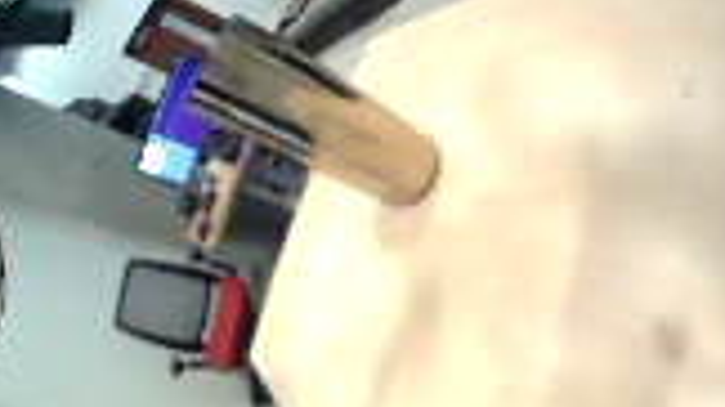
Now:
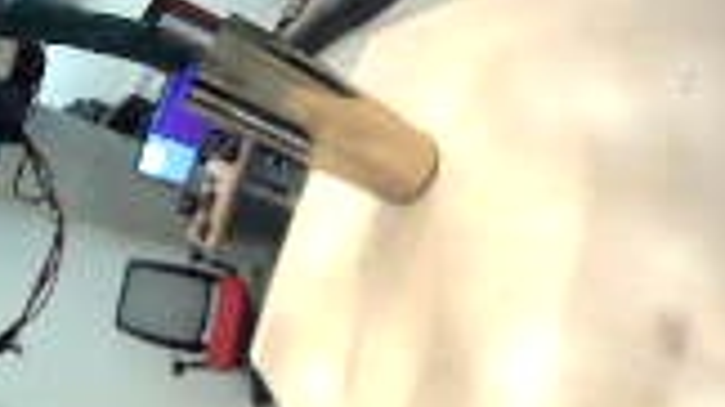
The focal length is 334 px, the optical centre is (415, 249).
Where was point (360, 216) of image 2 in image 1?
[360, 218]
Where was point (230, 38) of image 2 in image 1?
[231, 38]
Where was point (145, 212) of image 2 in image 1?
[145, 211]
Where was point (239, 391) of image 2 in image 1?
[238, 391]
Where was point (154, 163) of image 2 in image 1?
[154, 162]
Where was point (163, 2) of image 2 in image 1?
[164, 2]
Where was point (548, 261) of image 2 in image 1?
[547, 264]
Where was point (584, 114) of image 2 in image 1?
[584, 117]
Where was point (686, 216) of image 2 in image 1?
[686, 220]
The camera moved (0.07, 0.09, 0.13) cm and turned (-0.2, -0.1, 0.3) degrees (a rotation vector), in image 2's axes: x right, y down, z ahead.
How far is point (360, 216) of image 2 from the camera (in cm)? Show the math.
Same point in image 1: (360, 218)
Lens distortion: small
With the camera's turn undone = (360, 218) rotated by (0.2, 0.1, -0.3) degrees = (360, 217)
Disparity in y = 217 - 216 = 1 px, too small to triangulate
Estimated depth ≈ 50.0 cm
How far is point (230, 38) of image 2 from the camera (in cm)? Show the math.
Same point in image 1: (231, 38)
Lens distortion: too large to triangulate
Estimated depth ≈ 23.5 cm
